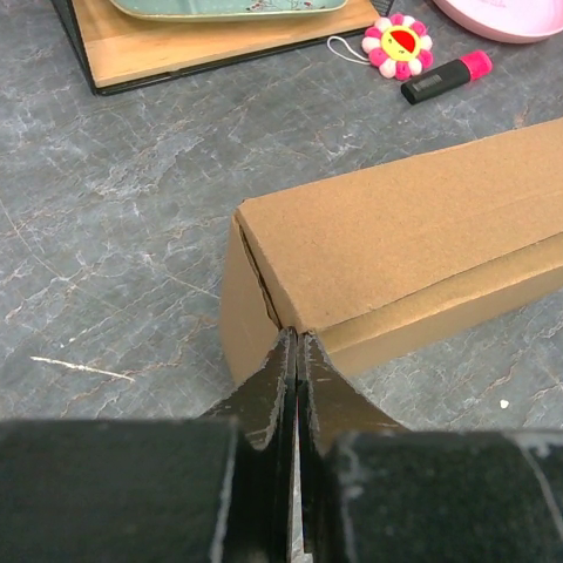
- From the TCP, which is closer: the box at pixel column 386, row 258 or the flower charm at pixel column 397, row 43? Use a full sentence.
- Of the box at pixel column 386, row 258 and the flower charm at pixel column 397, row 43, the one closer to the gripper's fingertips is the box.
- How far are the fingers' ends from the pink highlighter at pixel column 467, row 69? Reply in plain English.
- Distance from the fingertips to the pink highlighter at pixel column 467, row 69: 0.419 m.
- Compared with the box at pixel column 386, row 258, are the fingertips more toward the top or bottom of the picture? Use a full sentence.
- The fingertips are closer to the bottom edge than the box at pixel column 386, row 258.
